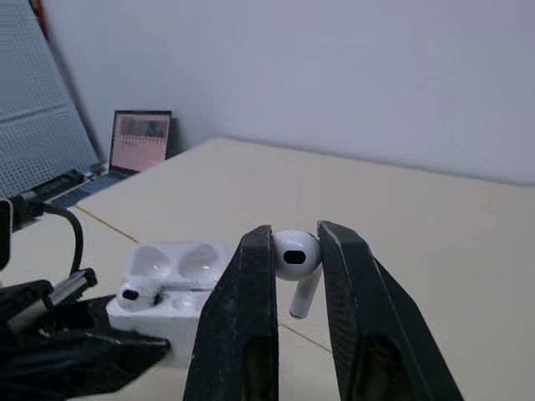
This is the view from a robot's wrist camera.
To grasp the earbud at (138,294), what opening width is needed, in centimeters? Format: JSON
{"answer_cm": 1.7}

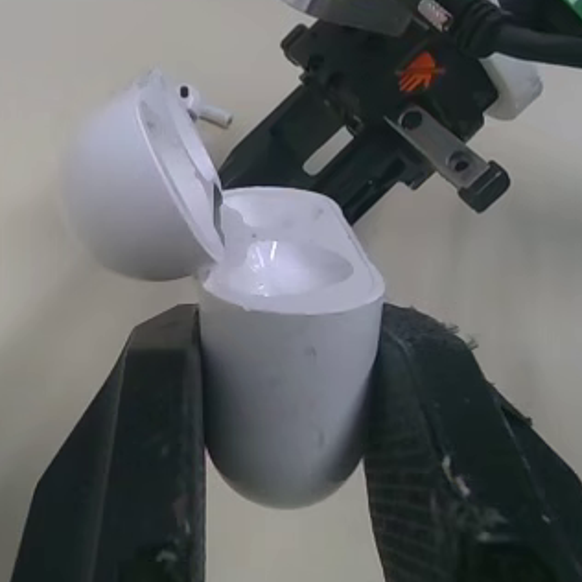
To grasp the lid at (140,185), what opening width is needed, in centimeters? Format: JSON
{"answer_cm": 1.8}

